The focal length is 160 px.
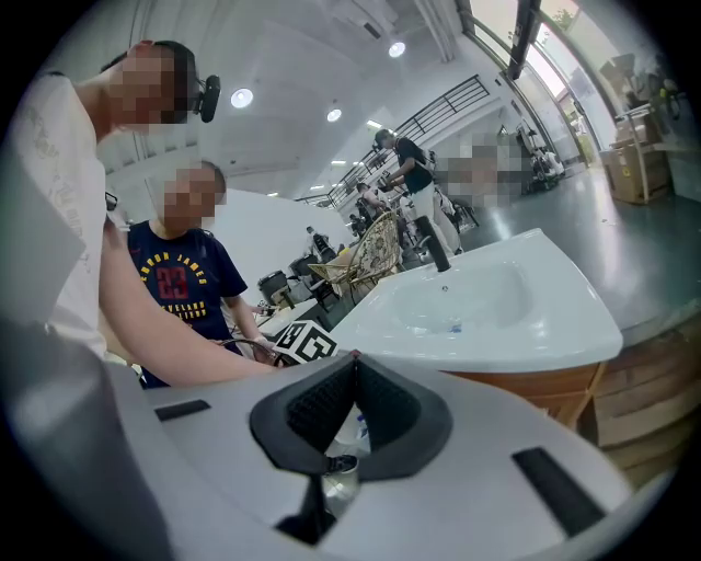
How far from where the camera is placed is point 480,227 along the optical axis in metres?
2.12

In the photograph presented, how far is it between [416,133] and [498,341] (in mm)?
6008

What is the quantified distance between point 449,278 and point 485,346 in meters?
0.28

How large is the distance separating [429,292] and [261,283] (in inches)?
125.15

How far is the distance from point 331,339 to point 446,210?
8.872 ft

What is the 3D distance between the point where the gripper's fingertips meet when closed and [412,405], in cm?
5.8

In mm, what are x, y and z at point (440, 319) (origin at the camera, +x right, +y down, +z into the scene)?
(231, 112, 410)

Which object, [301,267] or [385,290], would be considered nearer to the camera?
[385,290]

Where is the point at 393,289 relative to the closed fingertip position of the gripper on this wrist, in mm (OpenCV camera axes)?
(142, -11, 456)

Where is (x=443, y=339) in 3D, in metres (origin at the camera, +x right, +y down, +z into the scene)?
(0.143, 0.100, 0.241)

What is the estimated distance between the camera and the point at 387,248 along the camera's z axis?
36.97 inches

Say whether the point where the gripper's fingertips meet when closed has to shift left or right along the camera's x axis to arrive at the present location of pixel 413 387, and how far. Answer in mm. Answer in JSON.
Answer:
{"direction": "right", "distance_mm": 34}

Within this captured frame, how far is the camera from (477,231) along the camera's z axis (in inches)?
80.85

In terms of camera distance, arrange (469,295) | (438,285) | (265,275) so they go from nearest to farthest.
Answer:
(469,295) → (438,285) → (265,275)

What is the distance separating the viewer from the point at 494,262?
0.34 m

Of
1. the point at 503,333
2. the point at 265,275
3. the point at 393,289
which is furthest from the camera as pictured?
the point at 265,275

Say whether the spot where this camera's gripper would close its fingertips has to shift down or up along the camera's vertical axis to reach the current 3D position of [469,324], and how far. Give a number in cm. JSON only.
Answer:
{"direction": "down", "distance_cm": 5.4}

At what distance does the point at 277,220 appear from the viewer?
145.60 inches

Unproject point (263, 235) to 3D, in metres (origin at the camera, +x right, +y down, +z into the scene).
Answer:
(-2.039, -0.951, 3.360)

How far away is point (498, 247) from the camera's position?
1.200ft

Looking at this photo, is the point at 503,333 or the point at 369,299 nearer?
the point at 503,333

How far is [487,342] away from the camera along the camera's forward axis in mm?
184

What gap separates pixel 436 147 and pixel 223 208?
5.75 m

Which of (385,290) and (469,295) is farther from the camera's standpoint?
(385,290)

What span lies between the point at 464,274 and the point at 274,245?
3.76 meters

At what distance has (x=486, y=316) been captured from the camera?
0.32 metres

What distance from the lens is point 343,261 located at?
5.826 feet
